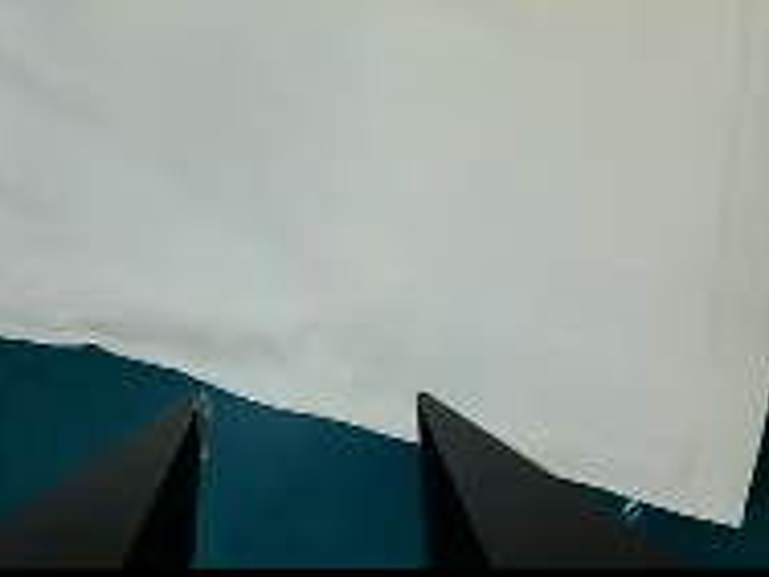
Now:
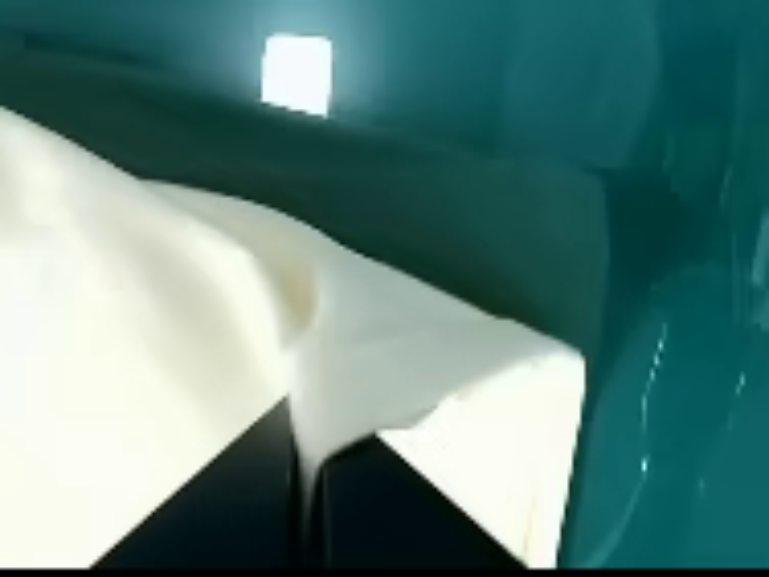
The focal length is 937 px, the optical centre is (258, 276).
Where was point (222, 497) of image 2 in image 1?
on the gripper
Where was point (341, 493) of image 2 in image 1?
on the gripper
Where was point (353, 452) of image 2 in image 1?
on the gripper
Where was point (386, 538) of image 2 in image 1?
on the gripper
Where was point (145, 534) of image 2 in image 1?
on the gripper
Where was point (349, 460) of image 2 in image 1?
on the gripper
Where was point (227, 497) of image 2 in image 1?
on the gripper
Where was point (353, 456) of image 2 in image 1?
on the gripper
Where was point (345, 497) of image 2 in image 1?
on the gripper
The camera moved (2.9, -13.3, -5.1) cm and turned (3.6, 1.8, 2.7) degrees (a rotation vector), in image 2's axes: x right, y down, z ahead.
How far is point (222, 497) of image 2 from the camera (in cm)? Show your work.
Same point in image 1: it moves with the camera, so can't triangulate
Estimated depth ≈ 12.1 cm
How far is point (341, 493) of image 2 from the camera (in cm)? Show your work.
Same point in image 1: it moves with the camera, so can't triangulate
Estimated depth ≈ 12.6 cm
